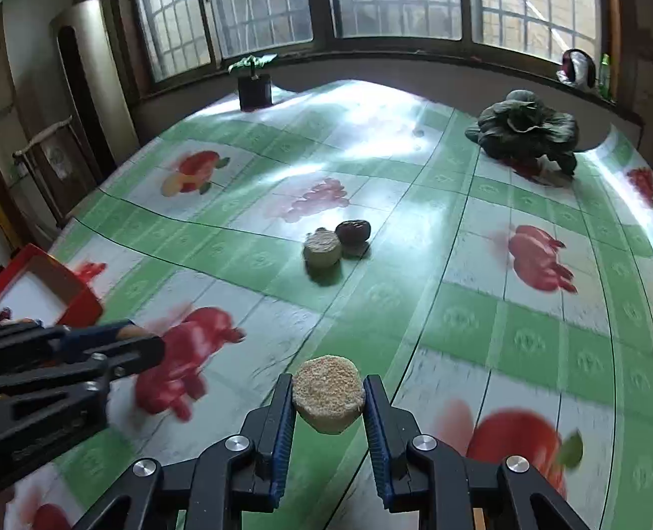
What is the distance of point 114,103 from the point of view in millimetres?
1392

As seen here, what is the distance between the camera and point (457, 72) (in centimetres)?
94.8

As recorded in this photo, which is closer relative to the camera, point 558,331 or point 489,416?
point 489,416

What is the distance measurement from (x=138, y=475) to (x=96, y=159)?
2.088 metres

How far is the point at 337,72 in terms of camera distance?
3.749ft

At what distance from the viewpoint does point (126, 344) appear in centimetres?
13.2

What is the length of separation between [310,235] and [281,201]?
0.325ft

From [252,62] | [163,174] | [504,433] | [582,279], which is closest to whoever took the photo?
[504,433]

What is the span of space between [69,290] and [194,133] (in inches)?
11.84

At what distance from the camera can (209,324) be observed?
19.9cm

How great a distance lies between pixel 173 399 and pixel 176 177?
313 millimetres

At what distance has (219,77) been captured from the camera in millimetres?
1331

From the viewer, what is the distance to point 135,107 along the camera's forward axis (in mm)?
1594

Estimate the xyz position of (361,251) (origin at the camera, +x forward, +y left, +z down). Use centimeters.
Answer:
(23.8, -2.7, -1.0)

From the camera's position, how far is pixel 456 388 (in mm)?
147

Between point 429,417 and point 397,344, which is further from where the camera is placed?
point 397,344

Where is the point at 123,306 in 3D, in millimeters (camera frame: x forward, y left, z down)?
(225, 175, 31)

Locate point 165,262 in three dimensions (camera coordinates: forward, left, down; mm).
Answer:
(263, 151, -6)

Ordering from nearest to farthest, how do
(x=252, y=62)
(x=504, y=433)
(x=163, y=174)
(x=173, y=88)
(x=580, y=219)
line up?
(x=504, y=433), (x=580, y=219), (x=163, y=174), (x=252, y=62), (x=173, y=88)

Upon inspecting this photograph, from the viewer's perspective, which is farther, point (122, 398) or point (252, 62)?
point (252, 62)

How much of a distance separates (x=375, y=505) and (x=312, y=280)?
0.499ft

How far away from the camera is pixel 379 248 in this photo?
240mm

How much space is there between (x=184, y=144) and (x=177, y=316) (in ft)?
1.055
